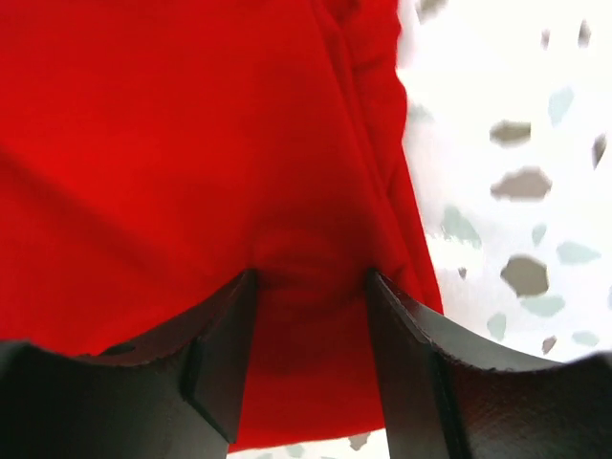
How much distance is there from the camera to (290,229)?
5.49 inches

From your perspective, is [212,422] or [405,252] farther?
[405,252]

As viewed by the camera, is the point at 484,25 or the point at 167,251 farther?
the point at 167,251

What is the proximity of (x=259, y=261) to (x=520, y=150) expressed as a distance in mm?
104

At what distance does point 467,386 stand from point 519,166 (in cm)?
11.0

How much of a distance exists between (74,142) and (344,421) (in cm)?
15.0

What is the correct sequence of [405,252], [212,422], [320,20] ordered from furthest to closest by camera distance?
[405,252], [320,20], [212,422]

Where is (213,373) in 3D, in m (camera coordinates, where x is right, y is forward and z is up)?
(-0.023, 0.086, -0.032)

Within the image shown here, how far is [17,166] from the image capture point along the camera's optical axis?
14.2 cm

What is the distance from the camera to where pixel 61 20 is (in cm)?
12.5

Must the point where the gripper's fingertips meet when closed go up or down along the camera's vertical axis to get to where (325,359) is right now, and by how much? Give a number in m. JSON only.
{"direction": "down", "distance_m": 0.031}

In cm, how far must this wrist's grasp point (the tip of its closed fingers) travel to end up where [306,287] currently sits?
0.6

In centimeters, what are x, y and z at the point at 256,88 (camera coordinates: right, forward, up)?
(-1.9, 12.7, 5.0)

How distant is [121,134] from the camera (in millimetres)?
136

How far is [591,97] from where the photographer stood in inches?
4.97

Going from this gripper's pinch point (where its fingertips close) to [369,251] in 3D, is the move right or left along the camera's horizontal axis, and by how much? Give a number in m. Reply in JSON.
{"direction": "right", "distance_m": 0.022}

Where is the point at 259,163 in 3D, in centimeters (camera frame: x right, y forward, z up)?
(-1.9, 13.4, 2.6)

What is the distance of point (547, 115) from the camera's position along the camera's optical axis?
0.424 ft

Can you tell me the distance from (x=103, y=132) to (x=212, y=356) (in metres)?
0.099

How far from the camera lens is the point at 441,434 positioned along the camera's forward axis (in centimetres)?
6.6

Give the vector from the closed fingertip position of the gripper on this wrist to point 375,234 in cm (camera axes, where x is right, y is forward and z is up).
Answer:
(2.4, -1.3, 1.8)

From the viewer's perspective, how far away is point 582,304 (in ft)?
0.502

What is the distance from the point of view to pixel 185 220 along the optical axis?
0.468 ft

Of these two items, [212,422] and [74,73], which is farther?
[74,73]

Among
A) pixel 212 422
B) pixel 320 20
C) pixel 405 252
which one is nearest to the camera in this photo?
pixel 212 422

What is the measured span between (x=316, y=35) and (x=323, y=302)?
0.094 m
